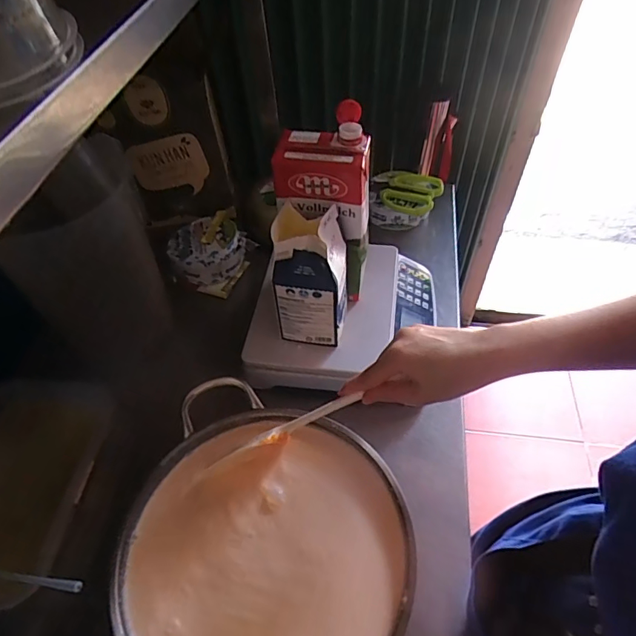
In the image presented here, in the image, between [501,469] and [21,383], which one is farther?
[501,469]

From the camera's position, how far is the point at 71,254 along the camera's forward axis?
0.54 metres

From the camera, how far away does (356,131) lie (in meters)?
0.48

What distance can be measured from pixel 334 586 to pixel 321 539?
0.138 ft

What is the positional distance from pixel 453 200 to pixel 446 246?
0.431ft

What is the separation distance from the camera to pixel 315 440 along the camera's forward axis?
51.1 centimetres

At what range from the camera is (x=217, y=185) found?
2.617 ft

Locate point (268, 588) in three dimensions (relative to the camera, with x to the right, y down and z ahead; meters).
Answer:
(-0.046, 0.251, 0.435)

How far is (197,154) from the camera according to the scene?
28.86 inches

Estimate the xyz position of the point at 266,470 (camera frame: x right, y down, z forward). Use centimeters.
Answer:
(-5.4, 16.2, 49.8)

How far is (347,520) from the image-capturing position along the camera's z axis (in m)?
0.46

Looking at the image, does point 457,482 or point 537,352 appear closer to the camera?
point 537,352

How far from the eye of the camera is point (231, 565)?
17.62 inches

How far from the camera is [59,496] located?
54.2 centimetres

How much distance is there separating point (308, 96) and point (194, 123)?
0.59m

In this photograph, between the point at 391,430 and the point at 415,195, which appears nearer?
the point at 391,430

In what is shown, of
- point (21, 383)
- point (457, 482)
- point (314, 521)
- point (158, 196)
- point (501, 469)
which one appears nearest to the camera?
point (314, 521)

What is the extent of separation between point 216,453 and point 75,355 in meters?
0.23

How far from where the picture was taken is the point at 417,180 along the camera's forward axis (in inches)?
32.44

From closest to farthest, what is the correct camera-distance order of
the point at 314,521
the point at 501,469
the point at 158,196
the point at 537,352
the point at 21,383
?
the point at 537,352
the point at 314,521
the point at 21,383
the point at 158,196
the point at 501,469

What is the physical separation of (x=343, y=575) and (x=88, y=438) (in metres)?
0.35

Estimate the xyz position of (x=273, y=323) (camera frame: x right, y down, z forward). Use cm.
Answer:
(-5.4, 0.6, 57.3)
